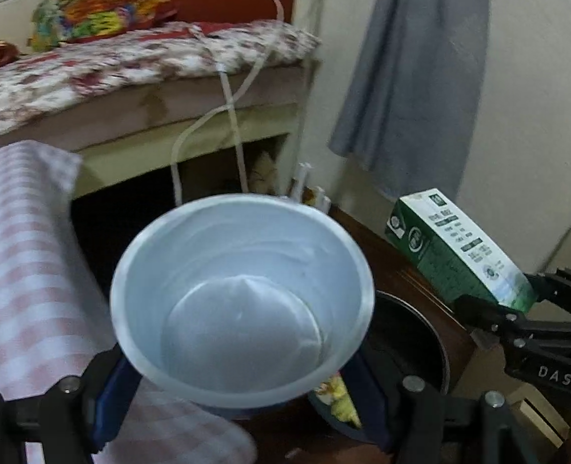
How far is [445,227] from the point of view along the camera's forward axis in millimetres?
205

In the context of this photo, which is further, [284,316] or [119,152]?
[119,152]

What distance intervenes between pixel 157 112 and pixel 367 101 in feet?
1.37

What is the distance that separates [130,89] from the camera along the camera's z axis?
1.476 ft

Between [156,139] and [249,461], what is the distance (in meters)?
0.58

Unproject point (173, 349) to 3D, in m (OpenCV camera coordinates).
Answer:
(-0.044, 0.047, 0.109)

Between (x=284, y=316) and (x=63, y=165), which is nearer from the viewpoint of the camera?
(x=284, y=316)

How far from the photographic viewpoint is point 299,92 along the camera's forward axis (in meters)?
0.79

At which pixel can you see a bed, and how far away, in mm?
(99, 73), 394 mm

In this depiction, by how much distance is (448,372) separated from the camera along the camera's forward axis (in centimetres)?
36.9

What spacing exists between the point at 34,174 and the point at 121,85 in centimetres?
24.2

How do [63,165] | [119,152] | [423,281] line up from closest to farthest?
[63,165] < [119,152] < [423,281]

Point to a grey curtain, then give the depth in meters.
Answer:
[414, 43], 0.427 meters

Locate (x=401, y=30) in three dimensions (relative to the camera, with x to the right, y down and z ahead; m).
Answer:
(0.224, -0.359, 0.438)

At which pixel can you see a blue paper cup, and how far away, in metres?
[244,298], 0.121 metres

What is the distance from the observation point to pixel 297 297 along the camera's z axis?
0.404ft

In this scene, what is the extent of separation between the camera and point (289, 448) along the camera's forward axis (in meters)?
0.47

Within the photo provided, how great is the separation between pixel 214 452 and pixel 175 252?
138mm

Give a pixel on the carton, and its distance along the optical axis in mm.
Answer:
(454, 248), 188 mm

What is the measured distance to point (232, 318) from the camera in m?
0.12

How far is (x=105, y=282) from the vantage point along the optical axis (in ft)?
2.13

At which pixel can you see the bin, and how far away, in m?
(414,343), 0.462 m
